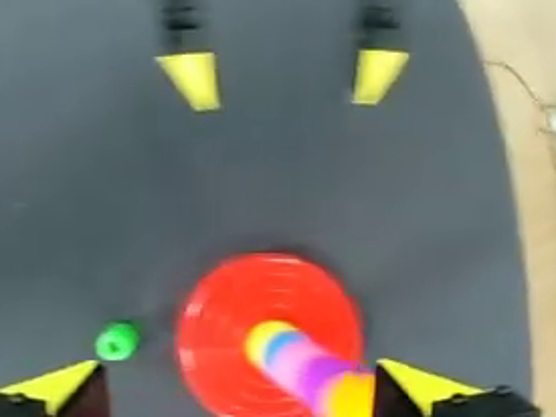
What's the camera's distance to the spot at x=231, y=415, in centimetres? I'd estimate 35.6 cm.
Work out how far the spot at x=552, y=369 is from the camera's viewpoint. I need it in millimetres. Roughly 1241 mm.
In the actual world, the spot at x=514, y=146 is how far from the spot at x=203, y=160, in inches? Close to 51.2 in.
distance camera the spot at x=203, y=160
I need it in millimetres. About 406 mm.
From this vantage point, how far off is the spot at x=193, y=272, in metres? Close to 0.389 m.
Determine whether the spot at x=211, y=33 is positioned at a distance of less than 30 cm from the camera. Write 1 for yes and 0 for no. 0
